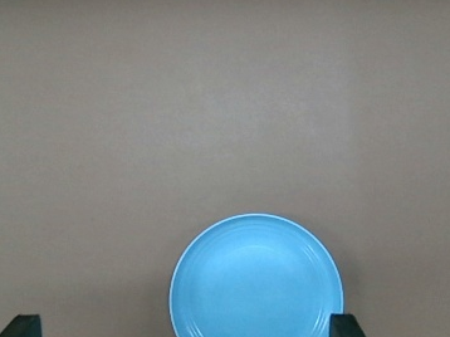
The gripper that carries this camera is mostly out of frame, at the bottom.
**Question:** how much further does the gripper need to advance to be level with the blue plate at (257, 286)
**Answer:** ~39.8 cm.

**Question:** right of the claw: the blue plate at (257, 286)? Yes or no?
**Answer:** Yes.

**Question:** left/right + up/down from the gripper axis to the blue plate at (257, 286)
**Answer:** Right by 5.6 cm / down by 14.5 cm.

